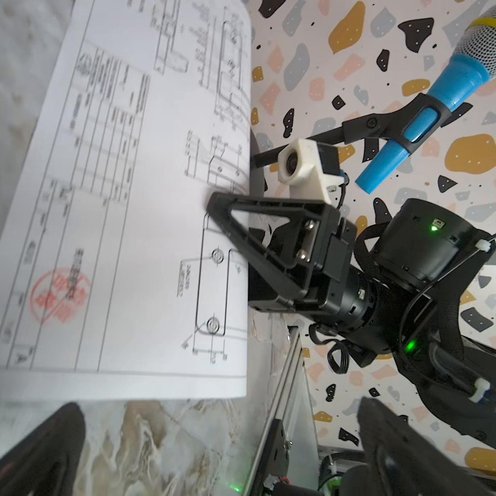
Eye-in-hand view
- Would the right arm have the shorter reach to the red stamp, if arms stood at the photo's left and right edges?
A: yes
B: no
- B
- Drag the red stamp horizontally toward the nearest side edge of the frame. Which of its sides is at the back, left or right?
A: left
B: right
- B
